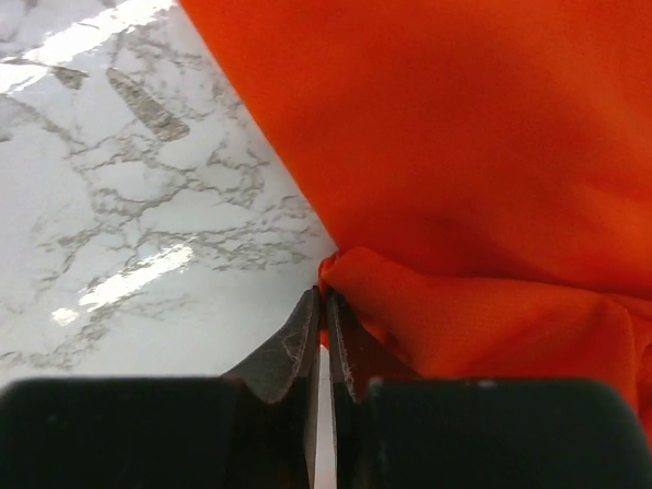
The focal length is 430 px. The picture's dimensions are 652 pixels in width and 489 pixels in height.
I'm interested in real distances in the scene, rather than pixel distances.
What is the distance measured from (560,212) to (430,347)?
0.06 meters

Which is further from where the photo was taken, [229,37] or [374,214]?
[374,214]

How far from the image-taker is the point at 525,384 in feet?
0.11

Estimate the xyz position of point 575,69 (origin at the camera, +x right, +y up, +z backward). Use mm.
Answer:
(76, 53, -129)

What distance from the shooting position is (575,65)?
12.8 cm

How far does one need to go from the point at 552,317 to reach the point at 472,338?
0.106 feet

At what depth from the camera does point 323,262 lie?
0.15 metres

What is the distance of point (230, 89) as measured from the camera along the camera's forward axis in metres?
0.13

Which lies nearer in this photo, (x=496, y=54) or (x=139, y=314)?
(x=496, y=54)

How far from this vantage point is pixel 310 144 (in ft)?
0.43

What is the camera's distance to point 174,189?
0.13 m

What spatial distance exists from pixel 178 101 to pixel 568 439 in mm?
126

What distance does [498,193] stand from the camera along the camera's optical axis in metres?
0.14

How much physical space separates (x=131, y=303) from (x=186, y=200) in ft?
0.13

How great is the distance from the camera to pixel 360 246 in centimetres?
14.4

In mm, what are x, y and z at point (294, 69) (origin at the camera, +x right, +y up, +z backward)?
(-9, 50, -122)

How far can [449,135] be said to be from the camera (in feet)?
0.44

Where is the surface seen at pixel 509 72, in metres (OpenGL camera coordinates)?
(0.055, 0.051, -0.126)

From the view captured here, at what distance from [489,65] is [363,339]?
3.51 inches
